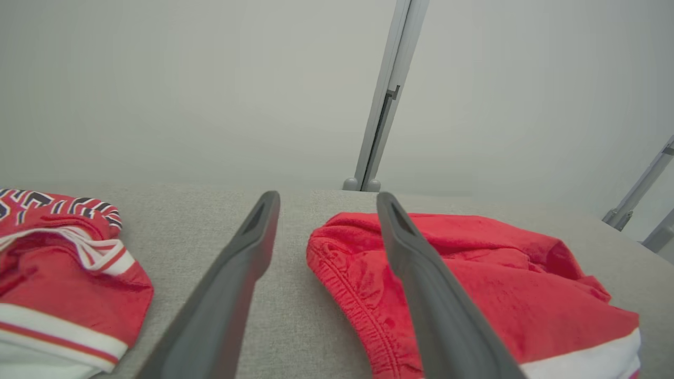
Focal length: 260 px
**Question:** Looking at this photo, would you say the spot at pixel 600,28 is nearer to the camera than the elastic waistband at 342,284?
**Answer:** no

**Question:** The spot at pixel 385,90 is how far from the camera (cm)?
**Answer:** around 62.9 centimeters

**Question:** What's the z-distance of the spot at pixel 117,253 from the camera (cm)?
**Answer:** around 17.6 centimeters

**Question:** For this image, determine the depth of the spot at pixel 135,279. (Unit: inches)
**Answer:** around 7.1 inches

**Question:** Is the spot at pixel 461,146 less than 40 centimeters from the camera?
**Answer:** no

